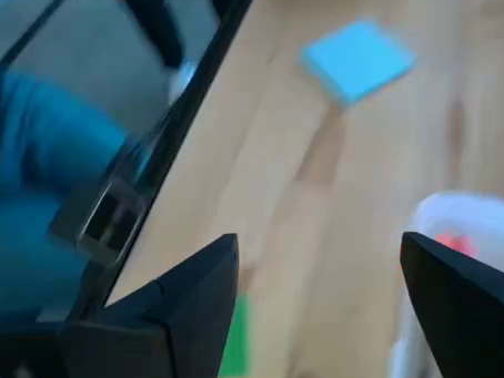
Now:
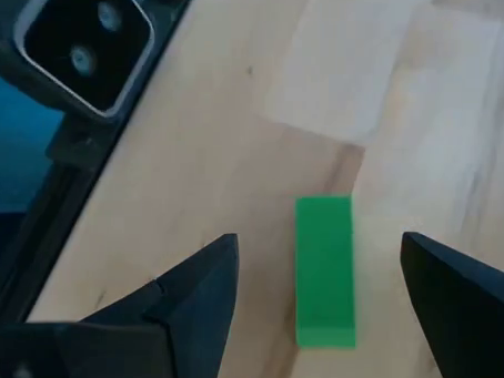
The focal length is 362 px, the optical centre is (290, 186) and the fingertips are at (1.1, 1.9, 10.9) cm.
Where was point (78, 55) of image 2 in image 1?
[105, 234]
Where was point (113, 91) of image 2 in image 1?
[119, 248]
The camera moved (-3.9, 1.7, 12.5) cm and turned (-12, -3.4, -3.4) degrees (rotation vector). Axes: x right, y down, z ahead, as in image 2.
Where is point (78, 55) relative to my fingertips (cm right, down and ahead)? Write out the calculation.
Match in image 1: (105, 234)
Lens distortion: small
With the camera's turn undone = (105, 234) rotated by (12, 3.4, 3.4) degrees = (132, 147)
Parallax in y = 147 − 55 = 92 px
Pixels from centre = 147 − 186 = -39 px
Depth = (focal length × move down − pixels from centre × move ahead) ÷ parallax = (362 × 1.7 − (-39) × 12.5) ÷ 92 = (615.4 − (-487.5)) ÷ 92 = 1102.9 ÷ 92 = 12.0 cm
Right of the camera = (x − centre x) × depth ÷ focal length = (78 − 290) × 12.0 ÷ 362 = -7.0 cm
Down from the camera = (y − centre y) × depth ÷ focal length = (55 − 186) × 12.0 ÷ 362 = -4.3 cm
Offset = (right, down, depth) − fingertips = (-7.0, -4.3, 12.0) − (1.1, 1.9, 10.9) = (-8.1, -6.2, 1.1) cm
Between the fingers? no
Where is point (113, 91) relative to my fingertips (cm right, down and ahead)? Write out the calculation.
Match in image 1: (119, 248)
Lens distortion: small
With the camera's turn undone = (119, 248) rotated by (12, 3.4, 3.4) degrees = (145, 162)
Parallax in y = 162 − 91 = 71 px
Pixels from centre = 162 − 186 = -24 px
Depth = (focal length × move down − pixels from centre × move ahead) ÷ parallax = (362 × 1.7 − (-24) × 12.5) ÷ 71 = (615.4 − (-300)) ÷ 71 = 915.4 ÷ 71 = 12.9 cm
Right of the camera = (x − centre x) × depth ÷ focal length = (113 − 290) × 12.9 ÷ 362 = -6.3 cm
Down from the camera = (y − centre y) × depth ÷ focal length = (91 − 186) × 12.9 ÷ 362 = -3.4 cm
Offset = (right, down, depth) − fingertips = (-6.3, -3.4, 12.9) − (1.1, 1.9, 10.9) = (-7.4, -5.3, 2.0) cm
Between the fingers? no
